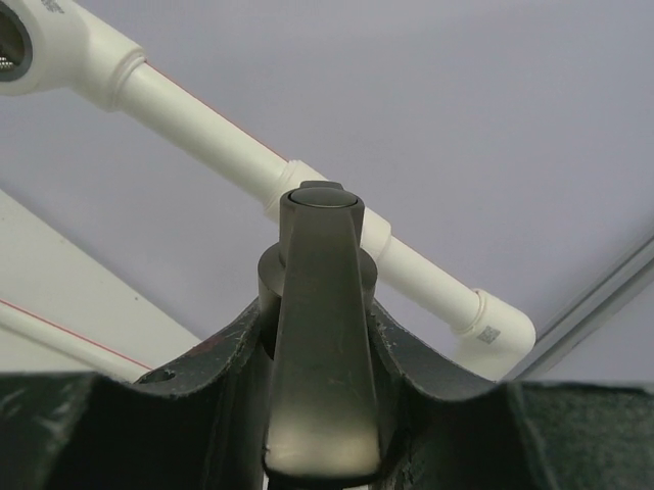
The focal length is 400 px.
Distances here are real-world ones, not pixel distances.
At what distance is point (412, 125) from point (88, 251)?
53.7cm

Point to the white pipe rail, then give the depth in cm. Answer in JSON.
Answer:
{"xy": [205, 127], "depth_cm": 17.7}

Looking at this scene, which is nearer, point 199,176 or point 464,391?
point 464,391

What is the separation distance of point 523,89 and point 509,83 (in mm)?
18

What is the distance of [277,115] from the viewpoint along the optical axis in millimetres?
538

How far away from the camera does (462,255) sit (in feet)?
1.791

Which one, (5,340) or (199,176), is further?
(199,176)

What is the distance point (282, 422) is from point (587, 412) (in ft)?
0.152

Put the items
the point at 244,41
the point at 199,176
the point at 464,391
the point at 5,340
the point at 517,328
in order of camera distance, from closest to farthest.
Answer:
the point at 464,391, the point at 517,328, the point at 5,340, the point at 244,41, the point at 199,176

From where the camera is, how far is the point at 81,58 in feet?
0.513

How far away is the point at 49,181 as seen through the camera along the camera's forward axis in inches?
24.50

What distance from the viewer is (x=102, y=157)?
0.597m

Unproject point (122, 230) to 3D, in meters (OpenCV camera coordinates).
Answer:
(-0.321, -0.028, 0.624)

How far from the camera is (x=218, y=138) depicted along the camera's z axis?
0.179 meters

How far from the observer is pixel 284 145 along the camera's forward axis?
54.7cm

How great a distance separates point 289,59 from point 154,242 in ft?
1.108

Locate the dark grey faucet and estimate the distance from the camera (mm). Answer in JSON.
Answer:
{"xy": [319, 338], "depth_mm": 80}

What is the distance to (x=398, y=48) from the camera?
489mm

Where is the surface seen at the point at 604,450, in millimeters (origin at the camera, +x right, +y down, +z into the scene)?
(22, 16, 31)
